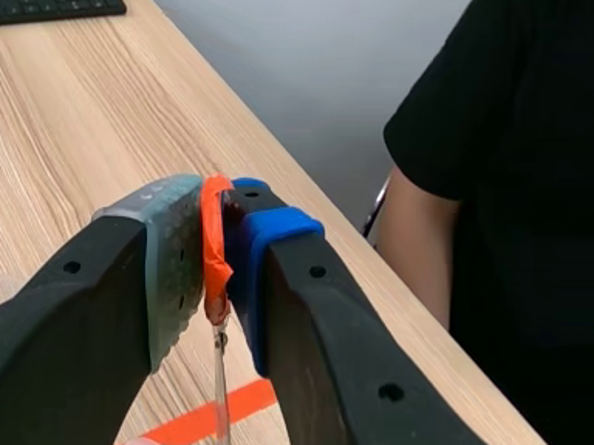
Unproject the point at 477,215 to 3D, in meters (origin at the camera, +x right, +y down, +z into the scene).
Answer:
(0.181, -0.008, 0.618)

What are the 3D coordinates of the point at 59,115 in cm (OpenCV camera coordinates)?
(-22.9, -10.4, 57.0)

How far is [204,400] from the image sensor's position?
0.413 m

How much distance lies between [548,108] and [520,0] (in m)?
0.095

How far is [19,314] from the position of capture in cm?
7.3

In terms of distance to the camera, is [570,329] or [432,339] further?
[570,329]

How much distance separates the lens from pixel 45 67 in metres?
0.612

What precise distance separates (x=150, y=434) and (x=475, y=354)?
396mm

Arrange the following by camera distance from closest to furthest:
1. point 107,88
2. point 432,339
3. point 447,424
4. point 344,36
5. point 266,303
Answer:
point 447,424 < point 266,303 < point 432,339 < point 107,88 < point 344,36

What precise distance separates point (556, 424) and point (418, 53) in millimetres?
521

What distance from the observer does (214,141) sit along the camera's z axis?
0.596 meters

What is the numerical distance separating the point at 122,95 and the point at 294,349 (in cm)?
57.5

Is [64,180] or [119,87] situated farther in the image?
[119,87]

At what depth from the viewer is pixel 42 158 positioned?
0.526m

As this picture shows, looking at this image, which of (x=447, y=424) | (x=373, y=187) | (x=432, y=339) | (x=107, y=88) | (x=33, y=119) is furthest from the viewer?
(x=373, y=187)

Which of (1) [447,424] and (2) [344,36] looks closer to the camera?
(1) [447,424]

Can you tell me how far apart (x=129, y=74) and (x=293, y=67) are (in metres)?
0.331

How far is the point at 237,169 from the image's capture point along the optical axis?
57.7cm

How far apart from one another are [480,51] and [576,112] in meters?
0.099

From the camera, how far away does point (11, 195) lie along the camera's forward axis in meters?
0.490

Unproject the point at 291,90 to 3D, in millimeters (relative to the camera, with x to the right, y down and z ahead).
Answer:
(-9, -207, 939)

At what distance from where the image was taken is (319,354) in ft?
0.245

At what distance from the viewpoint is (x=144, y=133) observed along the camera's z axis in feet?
1.907
